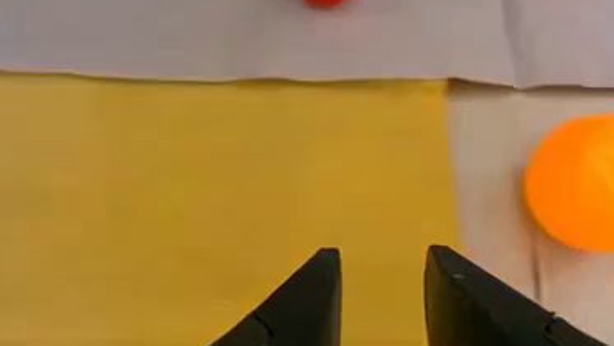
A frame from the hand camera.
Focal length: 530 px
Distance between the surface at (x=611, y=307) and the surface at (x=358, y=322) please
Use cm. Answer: About 10.1 centimetres.
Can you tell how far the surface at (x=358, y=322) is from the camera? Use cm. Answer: About 18.2 centimetres.
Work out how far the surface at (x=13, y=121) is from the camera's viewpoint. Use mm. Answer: About 200 millimetres.
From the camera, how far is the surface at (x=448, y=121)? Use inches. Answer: About 9.0 inches.
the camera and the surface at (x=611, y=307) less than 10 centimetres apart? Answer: No.
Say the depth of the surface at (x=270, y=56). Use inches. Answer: About 8.9 inches.
